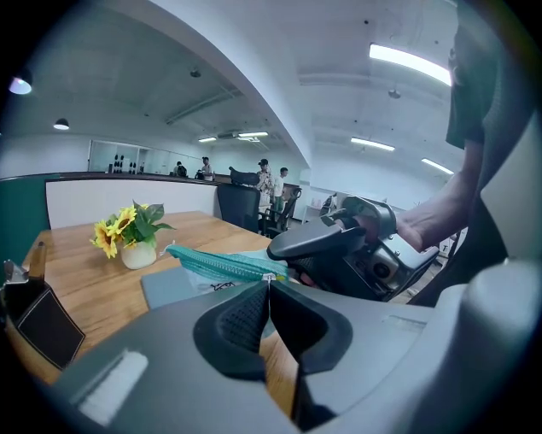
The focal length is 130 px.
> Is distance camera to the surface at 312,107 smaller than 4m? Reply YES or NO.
YES
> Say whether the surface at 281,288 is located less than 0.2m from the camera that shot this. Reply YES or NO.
YES
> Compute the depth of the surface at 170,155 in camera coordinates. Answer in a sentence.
I'd say 4.38m.
